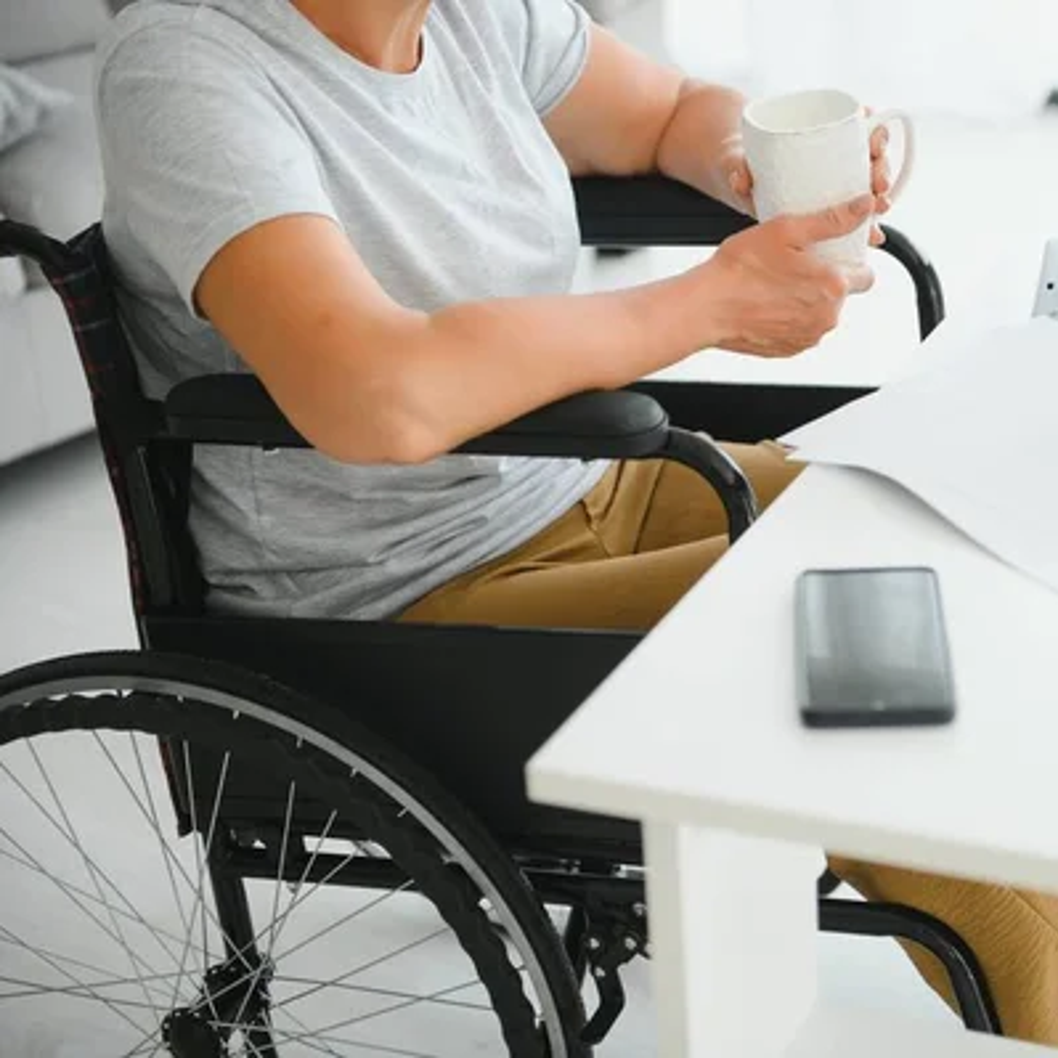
* **the black smartphone camera distance (m):** 1.6
* **more remote of the spot at pixel (688, 171) and the wheelchair armrest at (515, 438):** spot at pixel (688, 171)
* **measured depth of the spot at pixel (706, 611) (m):** 1.7
* **sensor-to-spot at pixel (383, 597) distance (m):** 2.1
* **the spot at pixel (515, 237) depth (from camera) (m):** 2.2
